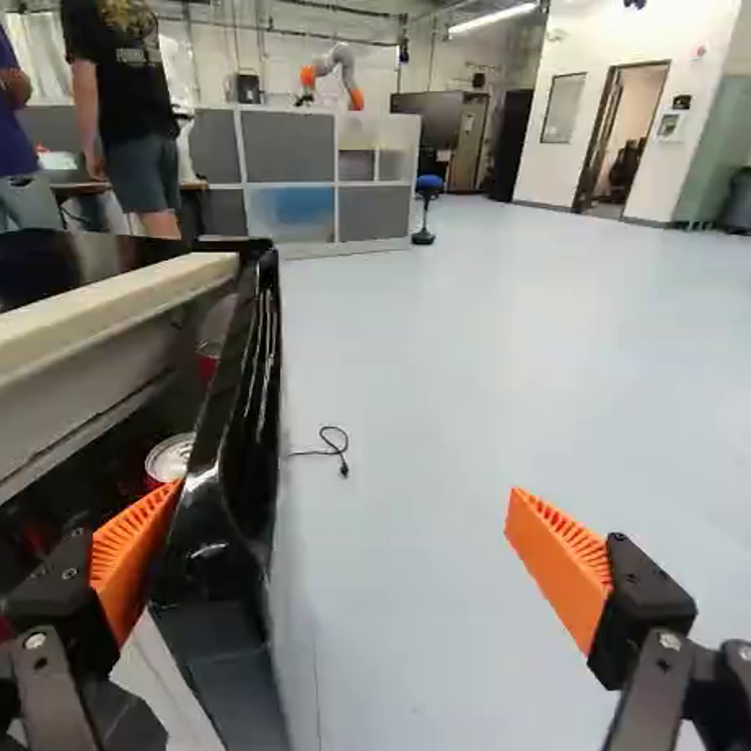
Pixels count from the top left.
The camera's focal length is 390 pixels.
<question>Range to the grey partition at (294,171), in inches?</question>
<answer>Approximately 132.9 in.</answer>
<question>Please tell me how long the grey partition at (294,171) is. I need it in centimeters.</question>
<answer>Approximately 79.2 cm.</answer>
